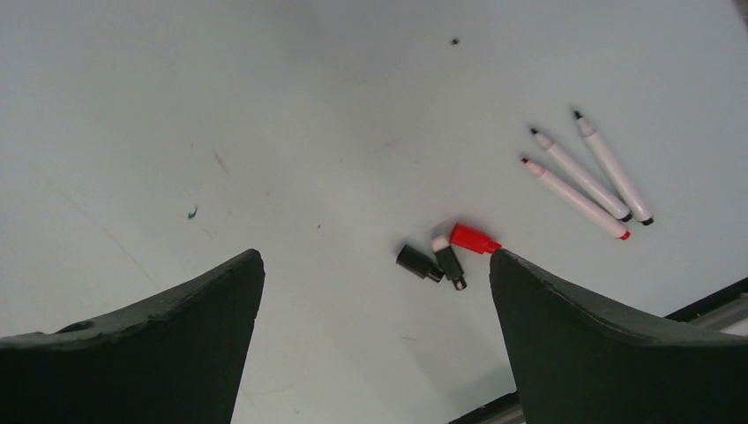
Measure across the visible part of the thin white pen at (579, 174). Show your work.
Real span ≈ 9.0 cm
Opposite edges: (530, 130), (628, 219)
Span in the image = √((628 - 530)² + (219 - 130)²) = 132 px
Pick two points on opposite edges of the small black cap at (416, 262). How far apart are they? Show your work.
Real span ≈ 3.5 cm
Opposite edges: (399, 252), (441, 278)
Span in the image = √((441 - 399)² + (278 - 252)²) = 49 px
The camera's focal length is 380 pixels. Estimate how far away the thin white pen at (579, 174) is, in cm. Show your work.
Depth = focal length × real span / span in the image = 380 × 9.0 / 132 = 25.9 cm
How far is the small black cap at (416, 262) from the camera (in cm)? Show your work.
Depth = focal length × real span / span in the image = 380 × 3.5 / 49 = 27.1 cm
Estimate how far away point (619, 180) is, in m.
0.246
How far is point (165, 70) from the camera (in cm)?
26.5
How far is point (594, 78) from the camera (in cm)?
23.5
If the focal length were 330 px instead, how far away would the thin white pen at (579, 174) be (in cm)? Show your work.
Depth = focal length × real span / span in the image = 330 × 9.0 / 132 = 22.5 cm
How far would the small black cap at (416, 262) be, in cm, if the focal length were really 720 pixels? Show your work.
Depth = focal length × real span / span in the image = 720 × 3.5 / 49 = 51.4 cm
